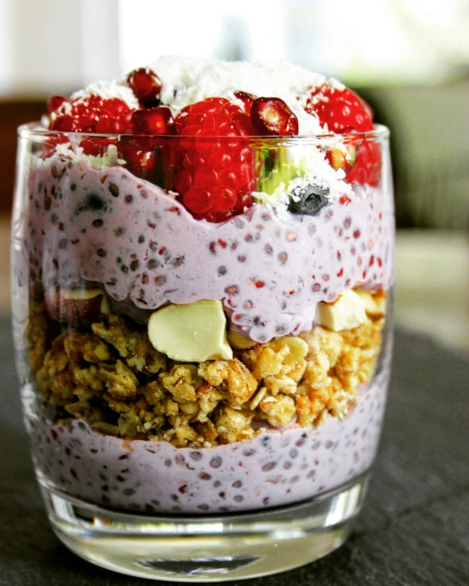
What is the longest measurement of the raspberry at (x=213, y=160)? Report lengths in meters. Digits only.

0.024

Estimate how far from the lens the white chocolate chunk at (x=191, y=332) is. Report lengths in meters. Digits only.

0.228

Planning a pinch grasp: is the raspberry at (x=213, y=160) narrower than the 0.04 m finger gap? Write 1 for yes and 0 for no.

1

the depth at the raspberry at (x=213, y=160)? Report lengths in meters. Digits only.

0.225

the parfait dessert at (x=203, y=289) how wide
Report lengths in meters. Digits only.

0.077

the white chocolate chunk at (x=191, y=332), width
Report lengths in meters. Digits only.

0.015

